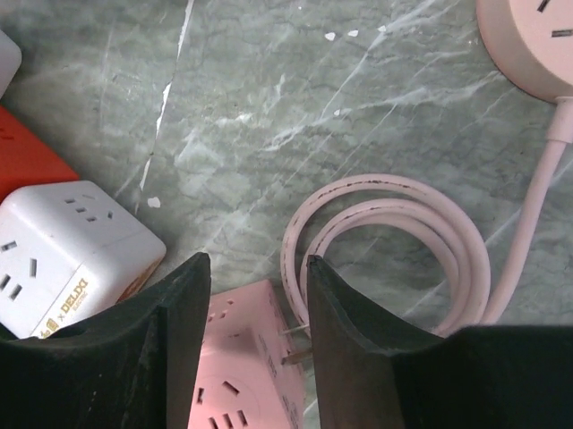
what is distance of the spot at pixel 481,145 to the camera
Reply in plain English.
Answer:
Its depth is about 188 mm.
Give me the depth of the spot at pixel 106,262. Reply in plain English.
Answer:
Estimated at 153 mm.
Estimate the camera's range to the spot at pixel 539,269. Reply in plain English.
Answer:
I'd estimate 197 mm.
